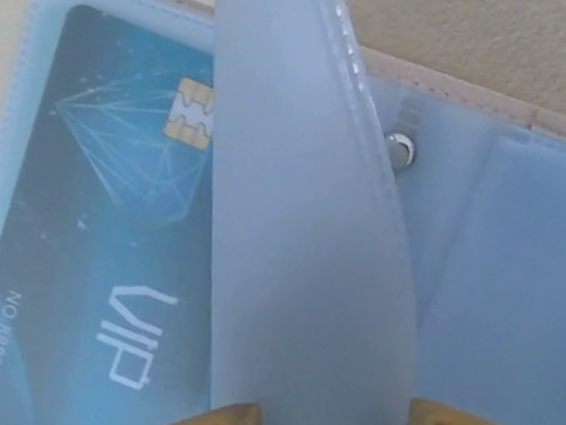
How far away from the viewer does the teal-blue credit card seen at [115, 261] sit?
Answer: 12.0 cm.
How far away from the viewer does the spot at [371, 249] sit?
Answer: 8.3 cm.
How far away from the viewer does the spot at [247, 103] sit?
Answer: 8.9 cm.
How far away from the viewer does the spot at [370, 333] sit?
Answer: 8.4 cm.
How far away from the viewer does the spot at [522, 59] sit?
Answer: 10.5 cm.
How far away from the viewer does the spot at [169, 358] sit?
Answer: 12.1 cm.
